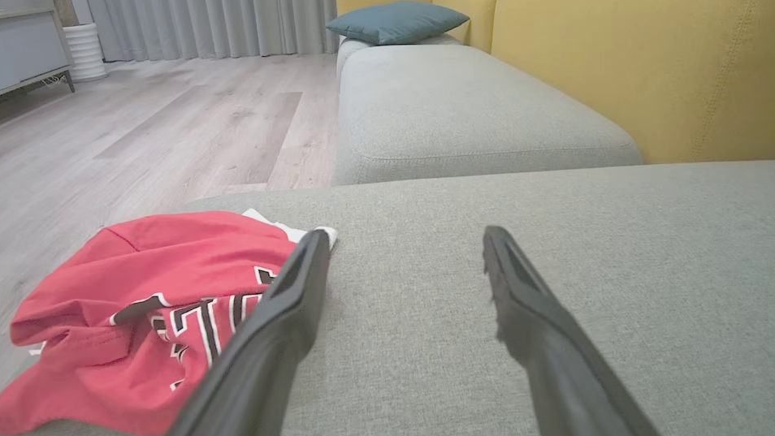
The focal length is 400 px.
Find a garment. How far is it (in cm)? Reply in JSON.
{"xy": [138, 308], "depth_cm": 23.2}
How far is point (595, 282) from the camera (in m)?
0.314
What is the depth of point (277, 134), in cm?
173.4
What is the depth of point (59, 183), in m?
1.335
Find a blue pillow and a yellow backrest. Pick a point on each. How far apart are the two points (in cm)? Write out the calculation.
Blue pillow: pixel (401, 23), depth ≈ 163.1 cm
Yellow backrest: pixel (701, 35), depth ≈ 63.1 cm
Gap across the image ≈ 68.6 cm
Depth gap = 163.1 − 63.1 = 100.0 cm
Distance = √(gap across the image² + depth gap²) = √(68.6² + 100.0²) = 121.3 cm
